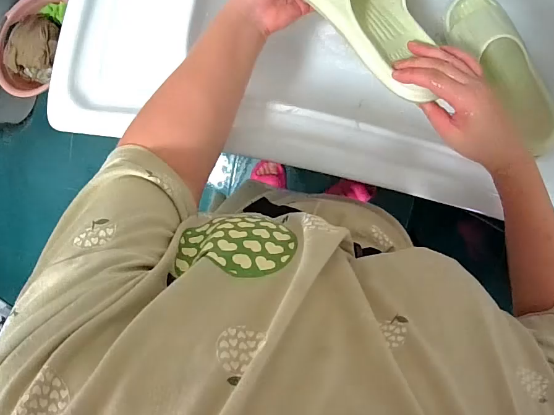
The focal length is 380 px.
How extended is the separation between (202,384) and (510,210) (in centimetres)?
33.7

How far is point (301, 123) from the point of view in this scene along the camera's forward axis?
0.41 metres

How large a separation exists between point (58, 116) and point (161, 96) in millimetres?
178

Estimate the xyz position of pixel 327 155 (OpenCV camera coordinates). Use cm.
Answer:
(5.5, -5.7, 41.1)

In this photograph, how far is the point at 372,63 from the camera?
1.157 feet

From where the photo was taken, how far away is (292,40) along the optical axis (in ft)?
1.70

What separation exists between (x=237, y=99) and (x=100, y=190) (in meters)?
0.17

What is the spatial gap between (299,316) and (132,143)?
0.661 feet

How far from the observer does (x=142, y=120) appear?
1.025 ft

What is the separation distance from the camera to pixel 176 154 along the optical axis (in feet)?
1.01

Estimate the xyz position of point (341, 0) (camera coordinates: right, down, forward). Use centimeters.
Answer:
(6.3, -20.9, 33.8)

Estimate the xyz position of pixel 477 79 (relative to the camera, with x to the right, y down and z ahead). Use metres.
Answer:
(0.194, -0.130, 0.321)

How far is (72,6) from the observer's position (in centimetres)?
37.0

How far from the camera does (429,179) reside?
1.344ft

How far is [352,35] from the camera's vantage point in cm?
35.4

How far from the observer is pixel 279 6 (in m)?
0.38
